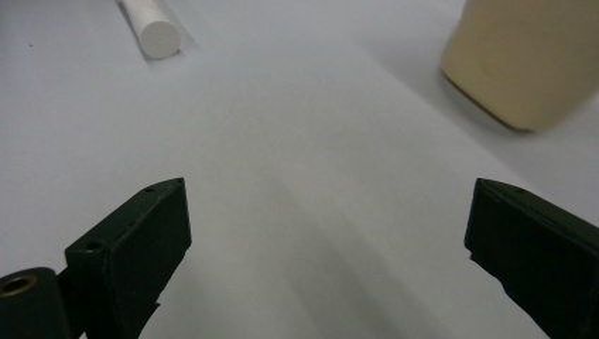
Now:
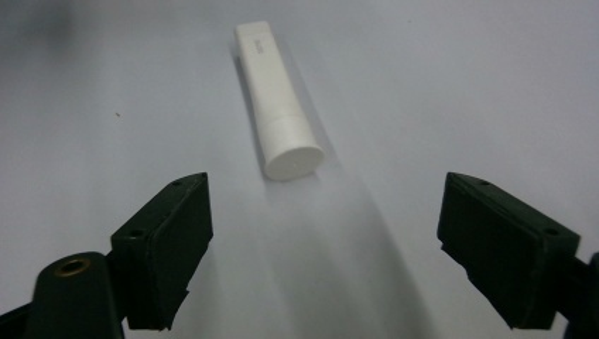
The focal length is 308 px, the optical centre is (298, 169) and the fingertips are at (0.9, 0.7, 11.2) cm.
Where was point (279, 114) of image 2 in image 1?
[143, 10]
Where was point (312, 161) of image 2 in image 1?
[174, 38]
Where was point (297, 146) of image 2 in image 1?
[154, 20]
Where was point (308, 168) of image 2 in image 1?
[174, 46]
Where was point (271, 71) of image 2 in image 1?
out of view
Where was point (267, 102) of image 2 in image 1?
[135, 6]
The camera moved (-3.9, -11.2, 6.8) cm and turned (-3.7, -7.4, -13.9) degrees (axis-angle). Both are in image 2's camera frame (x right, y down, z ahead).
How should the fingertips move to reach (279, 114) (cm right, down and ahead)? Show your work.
Same point in image 1: (143, 10)
Lens distortion: small
Without the rotation = (143, 10) rotated by (3.7, 7.4, 13.9) degrees = (228, -36)
Disparity in y = -36 - 114 = -150 px
Pixels from centre = -36 - 169 = -205 px
Depth = (focal length × move down - pixels from centre × move ahead) / disparity = (308 × (-11.2) - (-205) × 6.8) / (-150) = (-3449.6 - (-1394)) / (-150) = -2055.6 / (-150) = 13.7 cm
Right of the camera = (x - centre x) × depth / focal length = (279 - 298) × 13.7 / 308 = -0.8 cm
Down from the camera = (y - centre y) × depth / focal length = (114 - 169) × 13.7 / 308 = -2.4 cm
From the fingertips = (right, down, depth) - fingertips = (-0.8, -2.4, 13.7) - (0.9, 0.7, 11.2) = (-1.7, -3.1, 2.5) cm
Would closing now pinch that exact spot? no
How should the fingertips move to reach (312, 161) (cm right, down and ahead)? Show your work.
Same point in image 1: (174, 38)
Lens distortion: small
Without the rotation = (174, 38) rotated by (3.7, 7.4, 13.9) degrees = (251, -2)
Disparity in y = -2 - 161 = -163 px
Pixels from centre = -2 - 169 = -171 px
Depth = (focal length × move down - pixels from centre × move ahead) / disparity = (308 × (-11.2) - (-171) × 6.8) / (-163) = (-3449.6 - (-1162.8)) / (-163) = -2286.8 / (-163) = 14.0 cm
Right of the camera = (x - centre x) × depth / focal length = (312 - 298) × 14.0 / 308 = 0.6 cm
Down from the camera = (y - centre y) × depth / focal length = (161 - 169) × 14.0 / 308 = -0.4 cm
From the fingertips = (right, down, depth) - fingertips = (0.6, -0.4, 14.0) - (0.9, 0.7, 11.2) = (-0.3, -1.1, 2.8) cm
Would closing now pinch that exact spot? no
